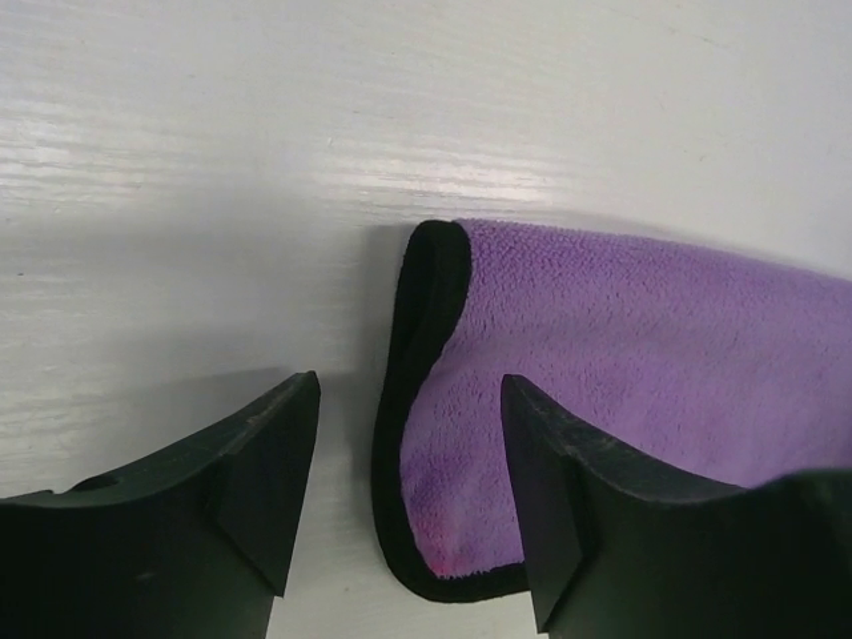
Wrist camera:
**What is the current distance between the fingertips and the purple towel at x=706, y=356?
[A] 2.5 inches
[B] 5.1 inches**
[B]

